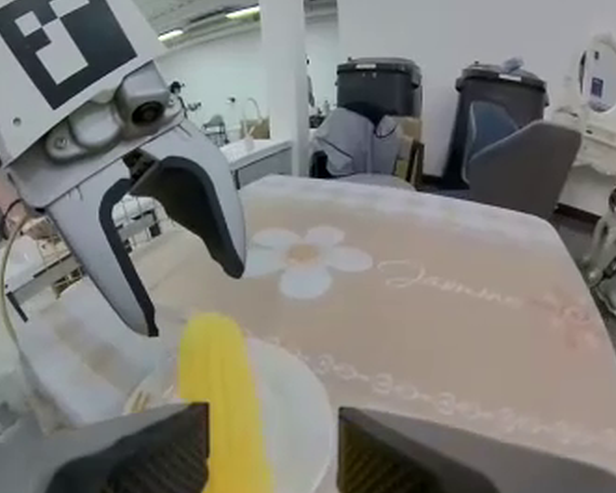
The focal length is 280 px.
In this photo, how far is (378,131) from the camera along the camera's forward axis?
1.41 metres

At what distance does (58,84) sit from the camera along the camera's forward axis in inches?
3.82

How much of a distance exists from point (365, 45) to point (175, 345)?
288.0 cm

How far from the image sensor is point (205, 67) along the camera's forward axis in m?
4.82

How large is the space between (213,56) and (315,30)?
195.0 cm

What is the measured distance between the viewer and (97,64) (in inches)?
4.36

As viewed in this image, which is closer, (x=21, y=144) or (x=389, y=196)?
(x=21, y=144)

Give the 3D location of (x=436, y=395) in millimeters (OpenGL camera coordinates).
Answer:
(108, -119, -206)

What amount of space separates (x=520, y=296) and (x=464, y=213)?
215 millimetres

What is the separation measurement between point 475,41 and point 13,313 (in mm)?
3282

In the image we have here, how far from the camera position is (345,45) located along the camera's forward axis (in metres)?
2.35

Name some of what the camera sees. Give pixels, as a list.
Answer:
- cob (220, 426)

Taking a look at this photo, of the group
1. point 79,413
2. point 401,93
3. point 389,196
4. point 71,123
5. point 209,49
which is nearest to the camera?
point 71,123

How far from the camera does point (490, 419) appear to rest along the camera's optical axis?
182 millimetres

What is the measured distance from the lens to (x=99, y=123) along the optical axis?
0.13m

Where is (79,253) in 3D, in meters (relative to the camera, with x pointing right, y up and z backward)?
(-0.125, -0.002, -0.124)

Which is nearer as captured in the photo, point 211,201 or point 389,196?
point 211,201

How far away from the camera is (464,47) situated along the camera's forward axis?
6.491ft
